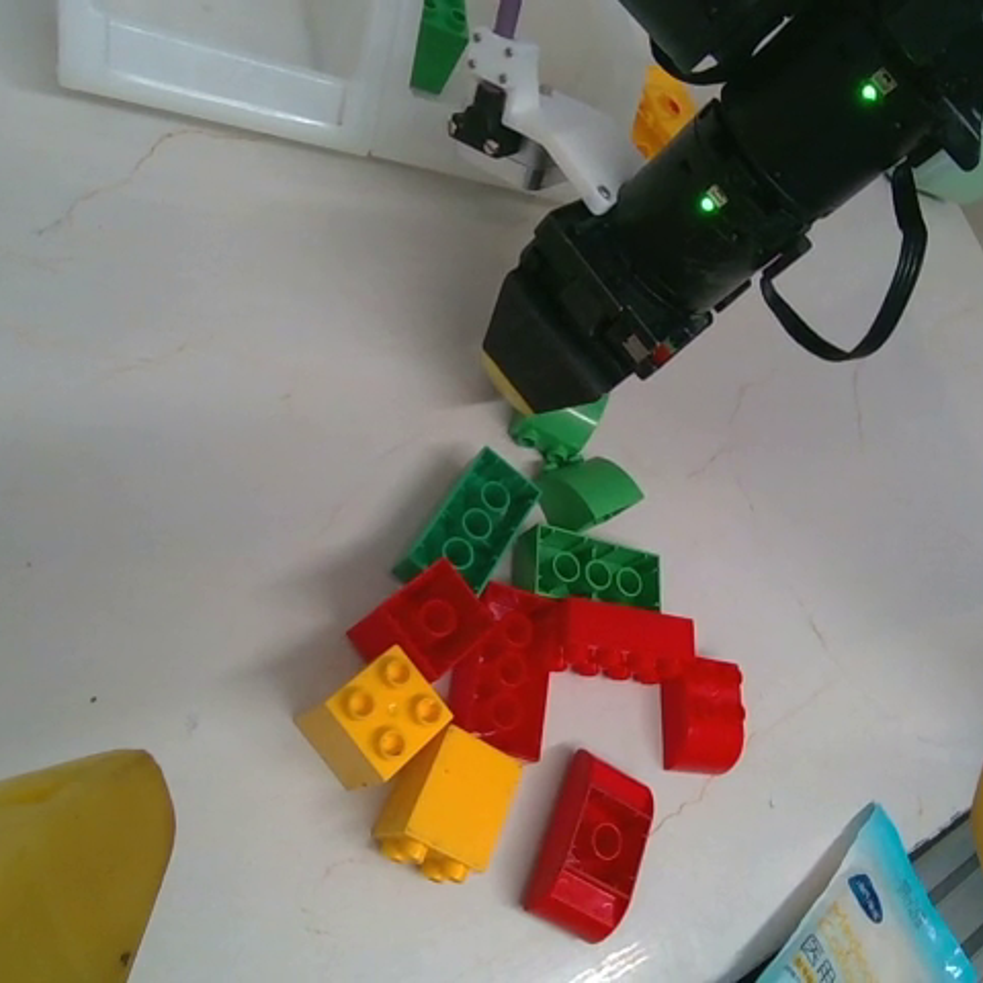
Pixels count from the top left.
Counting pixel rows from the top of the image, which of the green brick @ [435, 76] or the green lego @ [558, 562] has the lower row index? The green brick
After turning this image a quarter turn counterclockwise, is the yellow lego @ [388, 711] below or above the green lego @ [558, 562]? Below
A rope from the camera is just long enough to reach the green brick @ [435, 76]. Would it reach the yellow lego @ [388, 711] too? Yes
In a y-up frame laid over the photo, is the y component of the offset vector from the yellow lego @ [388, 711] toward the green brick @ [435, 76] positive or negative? Positive
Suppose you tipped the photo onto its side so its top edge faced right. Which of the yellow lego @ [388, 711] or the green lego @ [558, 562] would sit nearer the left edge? The yellow lego
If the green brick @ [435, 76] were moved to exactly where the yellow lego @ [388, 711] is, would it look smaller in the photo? No
